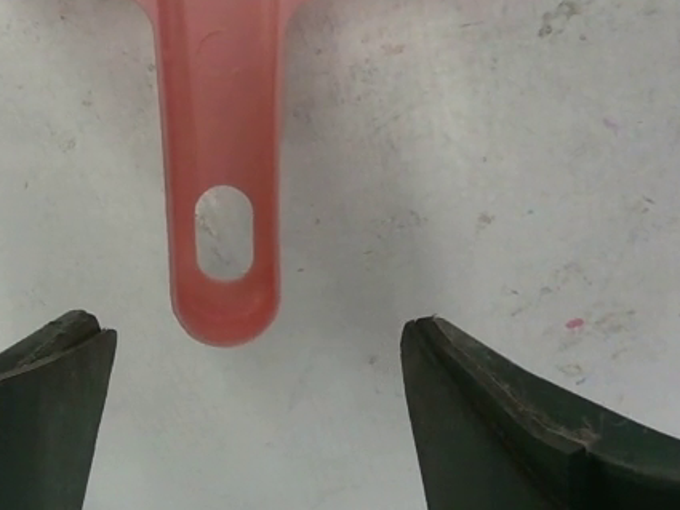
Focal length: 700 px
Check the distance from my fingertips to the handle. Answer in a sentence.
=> It's 6.5 centimetres.
